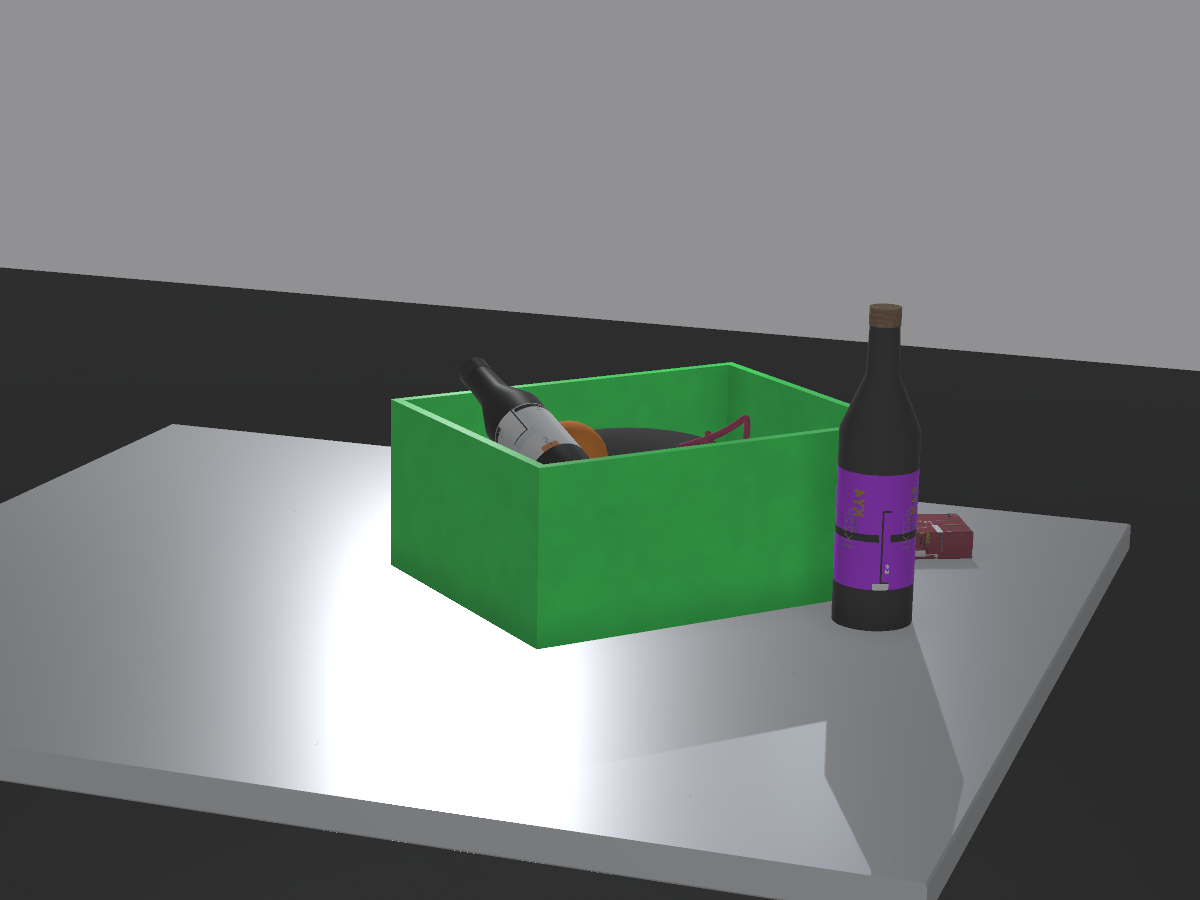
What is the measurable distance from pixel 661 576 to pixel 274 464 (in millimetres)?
723

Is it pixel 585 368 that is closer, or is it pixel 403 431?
pixel 403 431

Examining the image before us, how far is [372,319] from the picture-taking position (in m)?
7.472

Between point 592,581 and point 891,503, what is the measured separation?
0.938 feet

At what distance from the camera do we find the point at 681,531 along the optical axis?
98.26 inches

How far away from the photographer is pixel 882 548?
8.185 ft

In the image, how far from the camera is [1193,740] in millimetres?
4318

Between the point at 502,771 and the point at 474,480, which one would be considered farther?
the point at 474,480

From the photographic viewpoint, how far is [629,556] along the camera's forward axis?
8.111 feet

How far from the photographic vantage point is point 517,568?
2.458 metres

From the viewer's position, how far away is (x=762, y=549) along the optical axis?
2.548 metres

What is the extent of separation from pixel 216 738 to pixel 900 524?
680 mm

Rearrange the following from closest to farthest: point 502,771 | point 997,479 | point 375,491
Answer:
point 502,771 → point 375,491 → point 997,479

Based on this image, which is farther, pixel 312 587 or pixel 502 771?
pixel 312 587

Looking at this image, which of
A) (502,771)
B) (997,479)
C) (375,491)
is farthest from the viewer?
(997,479)

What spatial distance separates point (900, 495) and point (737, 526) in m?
0.157

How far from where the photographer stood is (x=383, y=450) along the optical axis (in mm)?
3143

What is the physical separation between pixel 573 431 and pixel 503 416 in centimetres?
7.8

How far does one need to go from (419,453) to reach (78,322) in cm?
491.8

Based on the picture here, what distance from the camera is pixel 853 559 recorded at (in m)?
2.505

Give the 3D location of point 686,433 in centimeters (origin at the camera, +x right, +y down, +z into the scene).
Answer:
(8.8, -1.7, 273.6)

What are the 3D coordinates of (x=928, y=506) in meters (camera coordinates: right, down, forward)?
(0.360, 0.062, 2.949)

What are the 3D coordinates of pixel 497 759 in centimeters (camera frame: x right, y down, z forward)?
(-8.3, 24.9, 217.0)
